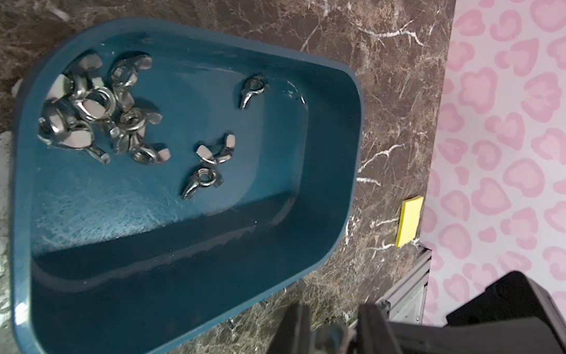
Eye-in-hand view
- camera-to-spot at (254, 21) distance: 27.7 cm
- viewer distance to the spot at (274, 32): 29.5 cm
- closer to viewer the spot at (511, 138) vs the spot at (108, 13): the spot at (108, 13)
- camera-to-spot at (145, 338) distance: 22.0 cm
- distance the spot at (467, 210) to the spot at (108, 13): 73.7 cm
- farthest of the spot at (467, 210) and the spot at (305, 106): the spot at (467, 210)
- spatial distance the spot at (511, 138) to the spot at (274, 32): 58.2 cm
